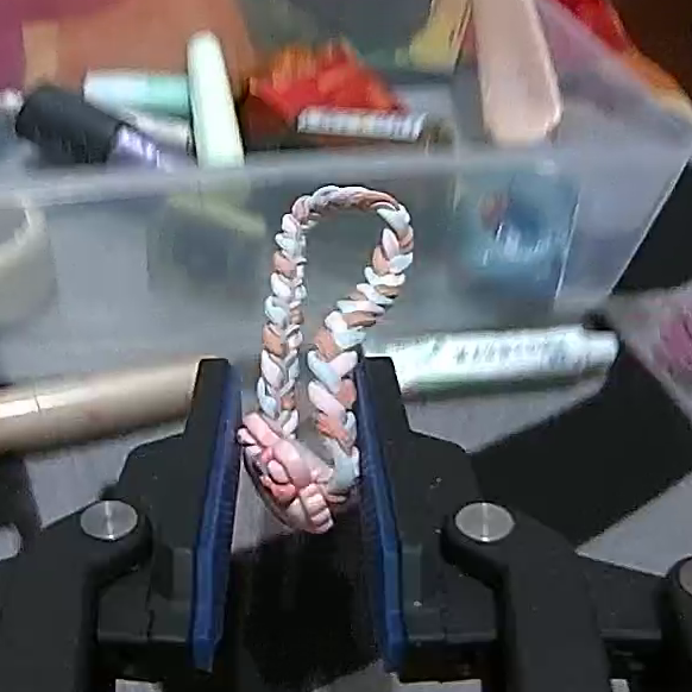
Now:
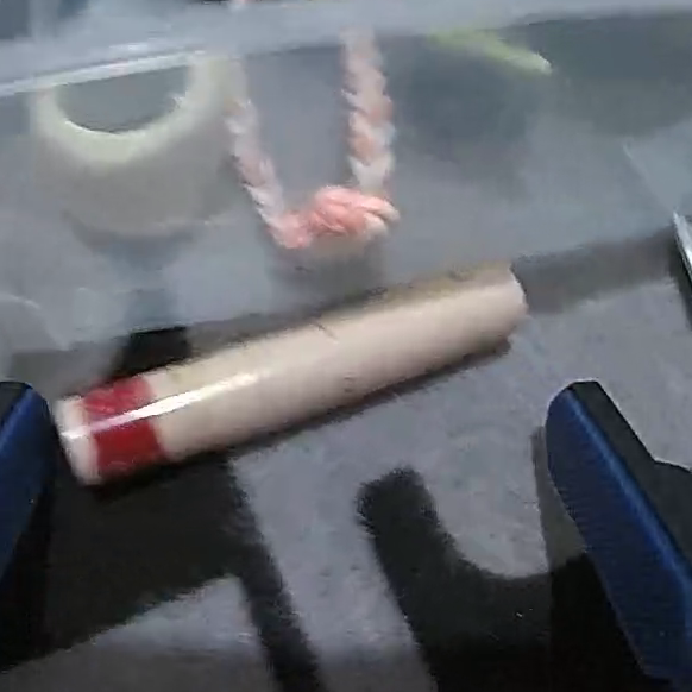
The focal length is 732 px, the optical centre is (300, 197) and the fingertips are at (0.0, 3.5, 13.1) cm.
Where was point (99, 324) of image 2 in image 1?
out of view
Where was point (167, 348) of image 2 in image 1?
out of view
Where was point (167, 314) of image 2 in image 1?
[0, 374]
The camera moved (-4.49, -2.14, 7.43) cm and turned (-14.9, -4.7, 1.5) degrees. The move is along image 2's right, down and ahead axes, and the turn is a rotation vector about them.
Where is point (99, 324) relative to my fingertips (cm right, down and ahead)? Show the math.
In image 1: out of view, so can't triangulate
Estimated depth ≈ 12.2 cm
Right of the camera ≈ -3.5 cm
Down from the camera ≈ 2.2 cm
From the fingertips = (right, down, depth) - fingertips = (-3.5, 2.2, 12.2) - (0.0, 3.5, 13.1) = (-3.5, -1.3, -0.9) cm
Between the fingers? maybe
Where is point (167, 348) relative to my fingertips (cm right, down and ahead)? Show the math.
In image 1: out of view, so can't triangulate
Estimated depth ≈ 12.9 cm
Right of the camera = (x - centre x) * depth / focal length = (167 - 300) * 12.9 / 732 = -2.3 cm
Down from the camera = (y - centre y) * depth / focal length = (348 - 197) * 12.9 / 732 = 2.7 cm
From the fingertips = (right, down, depth) - fingertips = (-2.3, 2.7, 12.9) - (0.0, 3.5, 13.1) = (-2.3, -0.8, -0.2) cm
Between the fingers? maybe
